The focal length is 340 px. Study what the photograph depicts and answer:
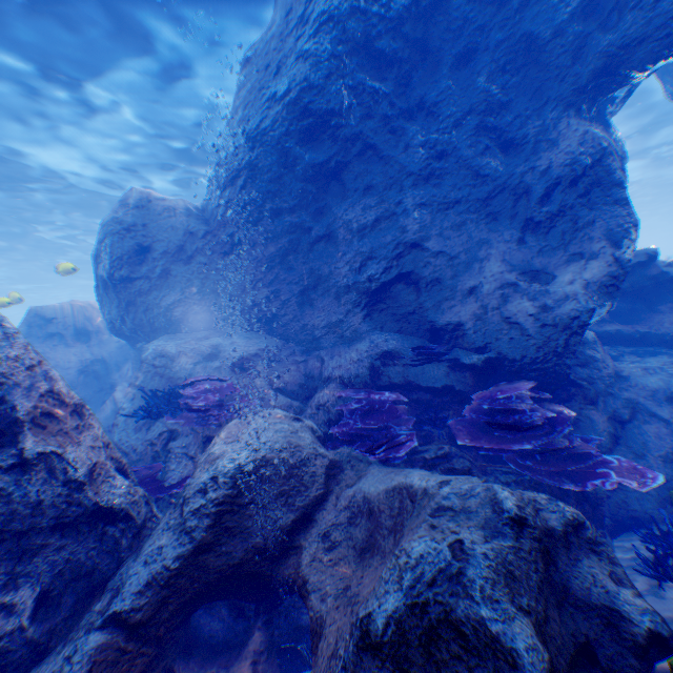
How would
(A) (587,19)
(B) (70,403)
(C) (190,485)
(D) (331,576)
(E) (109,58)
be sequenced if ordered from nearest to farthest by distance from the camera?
(D) (331,576) < (C) (190,485) < (B) (70,403) < (A) (587,19) < (E) (109,58)

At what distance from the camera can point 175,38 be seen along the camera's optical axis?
9.03 m

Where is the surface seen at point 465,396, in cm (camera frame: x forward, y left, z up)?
(603, -231, -108)

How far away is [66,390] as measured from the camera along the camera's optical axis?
4.00 meters

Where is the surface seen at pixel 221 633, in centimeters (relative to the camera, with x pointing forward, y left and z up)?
(422, 144, -373)

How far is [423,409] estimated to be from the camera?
591 centimetres

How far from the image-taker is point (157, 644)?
3141 millimetres

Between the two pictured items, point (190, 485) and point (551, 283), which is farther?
point (551, 283)

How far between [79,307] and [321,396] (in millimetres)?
9871

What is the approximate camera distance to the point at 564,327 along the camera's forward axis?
211 inches

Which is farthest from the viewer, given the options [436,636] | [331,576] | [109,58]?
[109,58]

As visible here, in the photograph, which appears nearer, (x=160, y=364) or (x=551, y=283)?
(x=551, y=283)

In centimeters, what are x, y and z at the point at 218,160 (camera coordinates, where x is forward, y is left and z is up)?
(762, 268, 399)

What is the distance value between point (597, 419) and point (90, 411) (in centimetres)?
773

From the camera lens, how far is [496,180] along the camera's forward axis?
677cm

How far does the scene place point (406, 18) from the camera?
6324mm

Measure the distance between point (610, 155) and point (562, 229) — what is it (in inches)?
57.2

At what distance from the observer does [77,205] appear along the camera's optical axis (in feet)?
58.4

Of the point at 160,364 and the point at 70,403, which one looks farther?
the point at 160,364

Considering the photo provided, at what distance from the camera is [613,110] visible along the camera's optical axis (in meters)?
7.58

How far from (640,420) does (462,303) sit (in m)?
3.74

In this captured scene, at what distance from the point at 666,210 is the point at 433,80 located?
154ft

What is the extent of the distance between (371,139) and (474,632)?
24.8 ft
